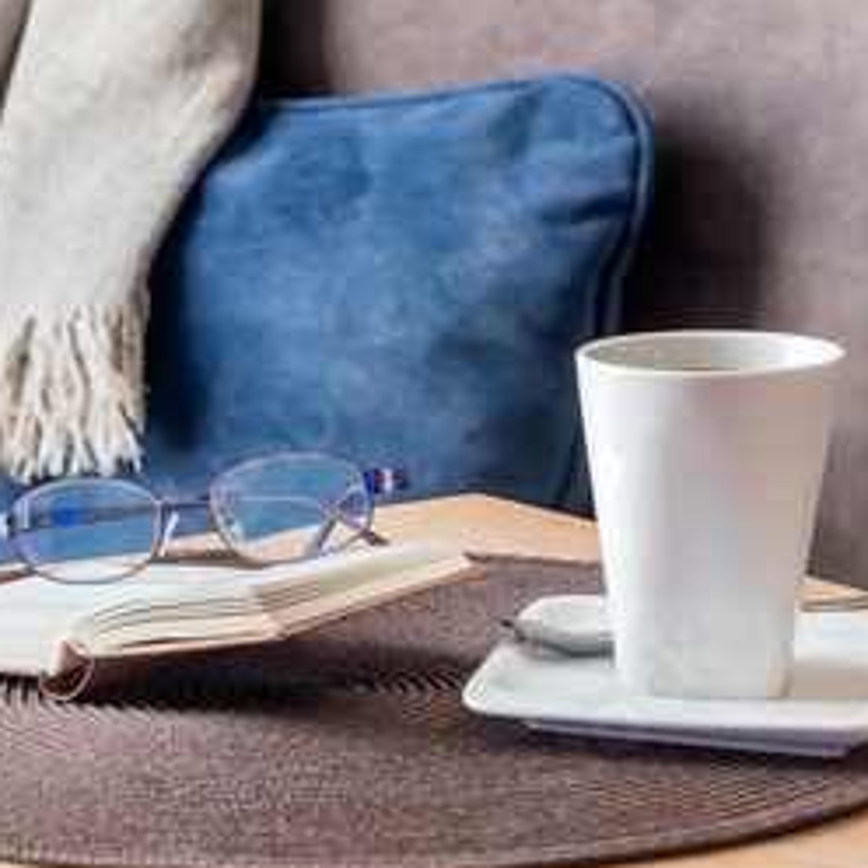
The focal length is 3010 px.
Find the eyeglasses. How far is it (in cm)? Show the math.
Location: (232, 502)
Edge pixels: (5, 537), (407, 488)
Size in the image = √((407 − 5)² + (537 − 488)²) = 405 px
Physical size ≈ 14.3 cm
Depth = focal length × physical size / size in the image = 3010 × 14.3 / 405 = 106.3 cm
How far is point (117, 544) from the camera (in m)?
1.034
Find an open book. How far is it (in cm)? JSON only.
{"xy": [155, 617], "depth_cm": 89.3}
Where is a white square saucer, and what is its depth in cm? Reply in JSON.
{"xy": [796, 722], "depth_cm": 83.1}
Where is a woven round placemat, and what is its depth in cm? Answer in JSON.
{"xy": [271, 757], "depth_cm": 84.4}
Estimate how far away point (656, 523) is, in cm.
84.8
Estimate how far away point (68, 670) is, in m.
0.904
